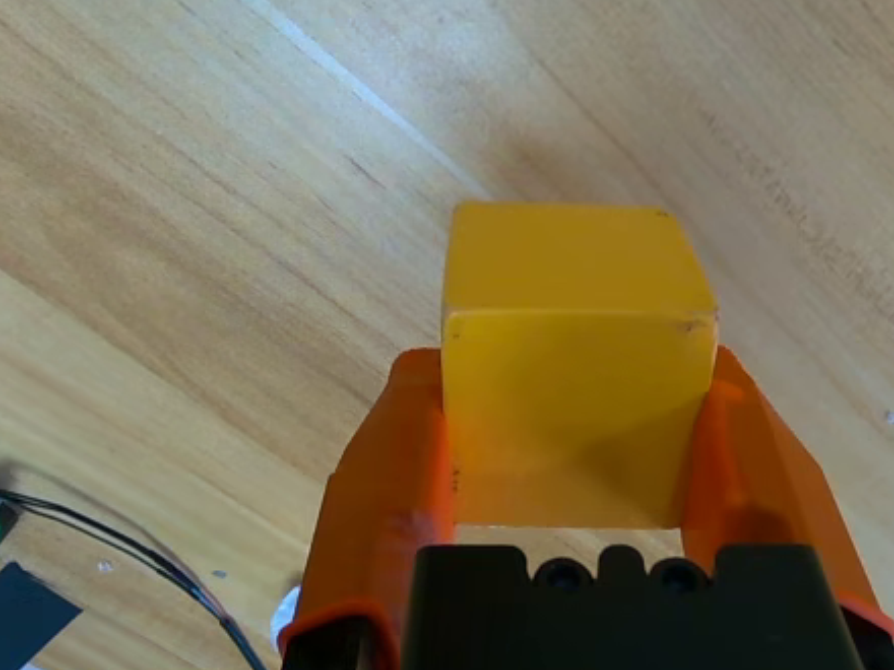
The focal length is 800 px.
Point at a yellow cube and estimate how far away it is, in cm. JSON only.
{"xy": [578, 350], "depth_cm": 11.8}
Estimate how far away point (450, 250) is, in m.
0.128
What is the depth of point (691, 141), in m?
0.174
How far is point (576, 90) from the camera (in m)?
0.169
